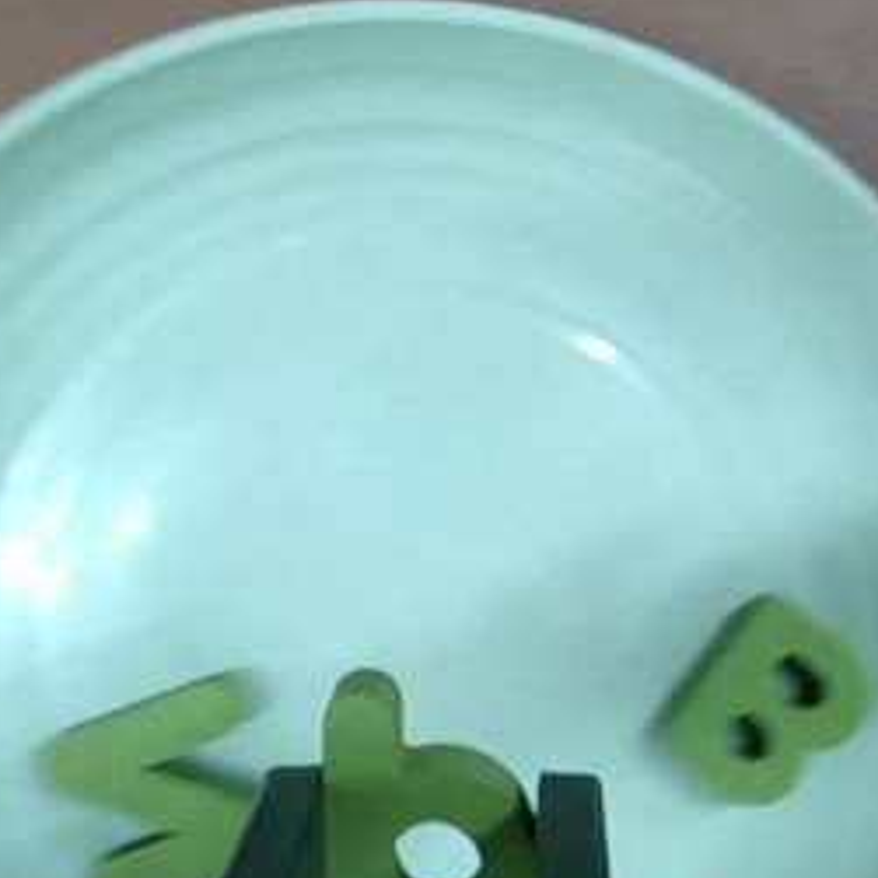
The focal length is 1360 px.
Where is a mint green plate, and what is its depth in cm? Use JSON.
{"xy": [439, 344], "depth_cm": 21.8}
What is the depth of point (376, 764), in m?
0.153
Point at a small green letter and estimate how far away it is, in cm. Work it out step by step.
Pixel: (778, 687)
Endpoints: (714, 786), (824, 628)
Size in pixels = sqrt((824 - 714)**2 + (786 - 628)**2) = 193 px
Physical size ~ 3.0 cm
Distance = focal length * physical size / size in pixels = 1360 * 3.0 / 193 = 21.1 cm
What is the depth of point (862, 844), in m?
0.216
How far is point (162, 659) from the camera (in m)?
0.214
